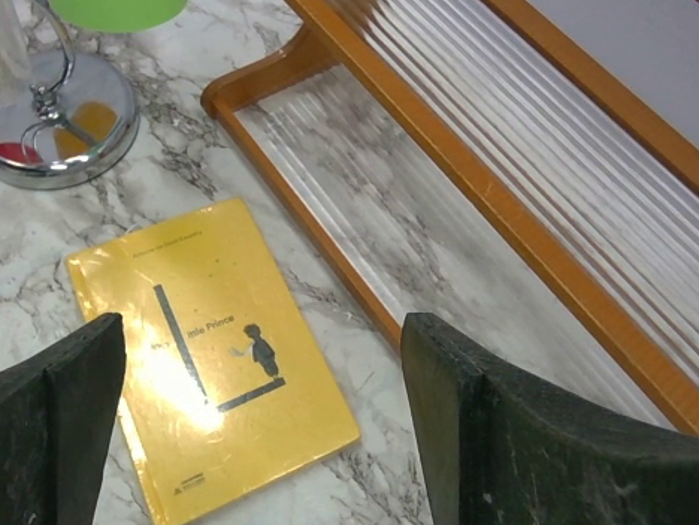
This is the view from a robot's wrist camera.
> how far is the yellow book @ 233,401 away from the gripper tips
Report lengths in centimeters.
27.7
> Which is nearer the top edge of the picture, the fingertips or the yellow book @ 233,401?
the fingertips
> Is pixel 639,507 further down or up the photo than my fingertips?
down
